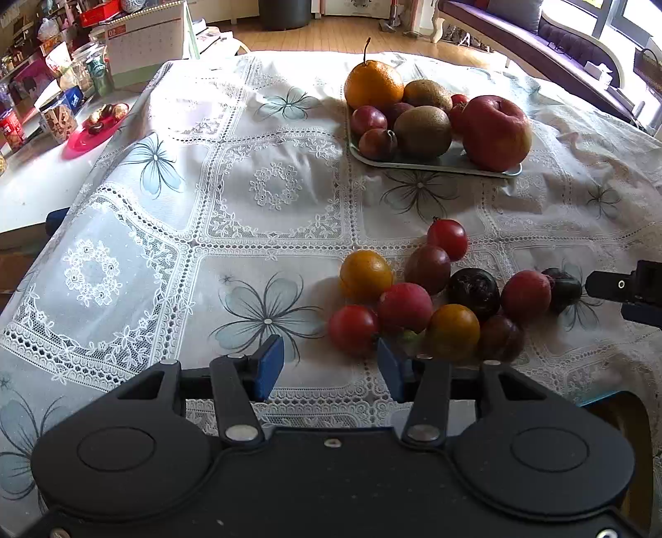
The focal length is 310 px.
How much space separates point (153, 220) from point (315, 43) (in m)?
1.945

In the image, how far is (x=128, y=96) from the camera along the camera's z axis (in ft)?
2.022

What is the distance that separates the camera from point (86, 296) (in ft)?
0.494

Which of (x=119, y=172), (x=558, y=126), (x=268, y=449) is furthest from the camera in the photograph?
(x=558, y=126)

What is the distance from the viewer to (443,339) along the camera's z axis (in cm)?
19.1

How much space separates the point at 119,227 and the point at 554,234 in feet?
1.294

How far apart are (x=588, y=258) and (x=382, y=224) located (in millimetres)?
228

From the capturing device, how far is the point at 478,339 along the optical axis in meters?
0.191

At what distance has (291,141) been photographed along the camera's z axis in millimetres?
284

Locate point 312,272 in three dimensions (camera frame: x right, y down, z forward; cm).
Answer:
(-1.8, 0.2, 24.0)

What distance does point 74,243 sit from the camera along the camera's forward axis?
151 mm

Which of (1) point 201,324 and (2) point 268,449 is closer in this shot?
(2) point 268,449

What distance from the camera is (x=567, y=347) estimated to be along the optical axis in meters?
0.198

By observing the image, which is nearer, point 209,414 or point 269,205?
point 209,414

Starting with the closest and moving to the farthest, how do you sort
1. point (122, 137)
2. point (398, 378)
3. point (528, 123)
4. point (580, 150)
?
point (398, 378), point (528, 123), point (122, 137), point (580, 150)

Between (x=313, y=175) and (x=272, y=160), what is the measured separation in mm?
43

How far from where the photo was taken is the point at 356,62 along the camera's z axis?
0.441 m

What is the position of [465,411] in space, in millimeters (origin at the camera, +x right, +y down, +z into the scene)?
(81, 88, 165)

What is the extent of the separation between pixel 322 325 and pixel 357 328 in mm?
32

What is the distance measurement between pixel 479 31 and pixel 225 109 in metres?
1.775

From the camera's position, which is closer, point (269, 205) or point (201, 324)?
point (201, 324)

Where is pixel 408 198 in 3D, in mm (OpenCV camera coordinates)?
(68, -67, 279)

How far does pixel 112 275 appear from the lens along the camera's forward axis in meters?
0.174
